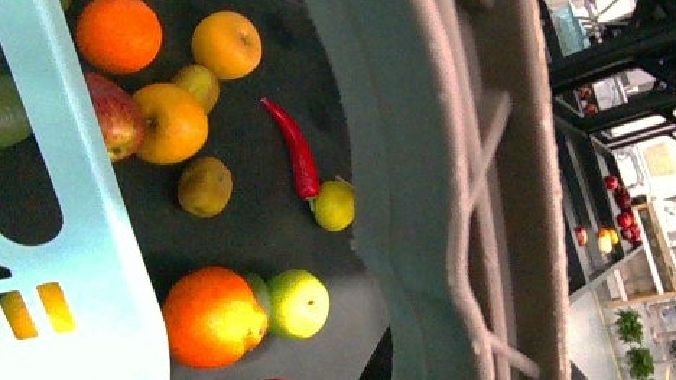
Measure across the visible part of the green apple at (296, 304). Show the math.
Actual span: about 7.8 cm
Endpoints: (287, 270), (305, 337)
Apparent span = sqrt((305 - 287)^2 + (337 - 270)^2) = 69 px
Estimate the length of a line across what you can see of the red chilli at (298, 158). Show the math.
Actual span: about 13.8 cm
Endpoints: (276, 104), (314, 197)
Apparent span = sqrt((314 - 276)^2 + (197 - 104)^2) = 100 px
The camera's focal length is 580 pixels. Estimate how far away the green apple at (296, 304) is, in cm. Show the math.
Depth = focal length * actual span / apparent span = 580 * 7.8 / 69 = 65.6 cm
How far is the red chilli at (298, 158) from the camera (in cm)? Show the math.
Depth = focal length * actual span / apparent span = 580 * 13.8 / 100 = 80.0 cm
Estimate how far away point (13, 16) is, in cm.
20.1
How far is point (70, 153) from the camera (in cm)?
21.2
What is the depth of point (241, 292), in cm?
53.9
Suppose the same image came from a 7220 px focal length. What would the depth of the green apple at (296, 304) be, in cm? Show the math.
Depth = focal length * actual span / apparent span = 7220 * 7.8 / 69 = 816.2 cm
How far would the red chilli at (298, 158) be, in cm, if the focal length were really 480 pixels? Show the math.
Depth = focal length * actual span / apparent span = 480 * 13.8 / 100 = 66.2 cm
